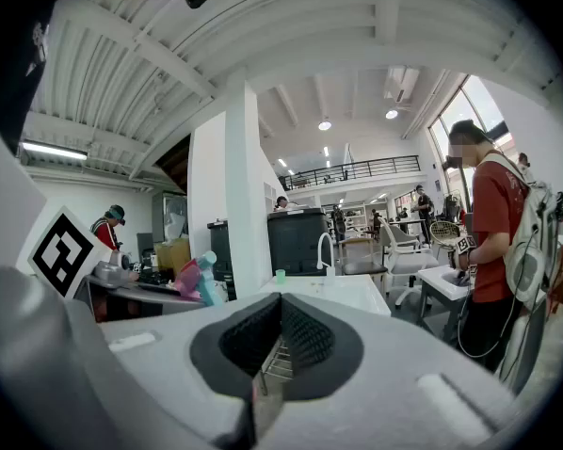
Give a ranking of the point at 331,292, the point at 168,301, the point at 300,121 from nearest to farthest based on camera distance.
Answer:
1. the point at 168,301
2. the point at 331,292
3. the point at 300,121

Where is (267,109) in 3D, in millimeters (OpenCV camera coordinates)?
(-521, -4624, 4777)

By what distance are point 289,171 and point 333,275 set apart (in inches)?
264.16

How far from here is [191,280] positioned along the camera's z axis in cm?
13.6

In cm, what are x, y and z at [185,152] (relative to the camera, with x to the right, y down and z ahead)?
(-167.4, -127.1, 206.0)

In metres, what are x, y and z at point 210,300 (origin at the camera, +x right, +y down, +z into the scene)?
(-0.072, 0.078, 0.126)

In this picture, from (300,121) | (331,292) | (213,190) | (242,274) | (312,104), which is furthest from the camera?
(300,121)

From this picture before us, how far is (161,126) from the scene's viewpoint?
4.810 feet

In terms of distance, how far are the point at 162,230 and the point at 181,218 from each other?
0.385 metres

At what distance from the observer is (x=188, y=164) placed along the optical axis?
155.5 centimetres

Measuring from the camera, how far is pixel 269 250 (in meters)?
1.171

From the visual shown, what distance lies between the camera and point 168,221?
6.455 feet

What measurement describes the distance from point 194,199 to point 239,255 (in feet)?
3.576

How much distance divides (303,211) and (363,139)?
646.9cm

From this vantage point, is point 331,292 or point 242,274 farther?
point 242,274

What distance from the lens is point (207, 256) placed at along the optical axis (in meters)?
0.132

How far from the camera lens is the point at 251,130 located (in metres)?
1.067

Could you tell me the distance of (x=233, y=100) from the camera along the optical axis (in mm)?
1018

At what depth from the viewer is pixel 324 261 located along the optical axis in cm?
116.3

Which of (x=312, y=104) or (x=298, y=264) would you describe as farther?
(x=312, y=104)

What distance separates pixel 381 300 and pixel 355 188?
19.406 ft

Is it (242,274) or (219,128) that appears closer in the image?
(242,274)

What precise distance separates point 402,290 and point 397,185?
574.7cm
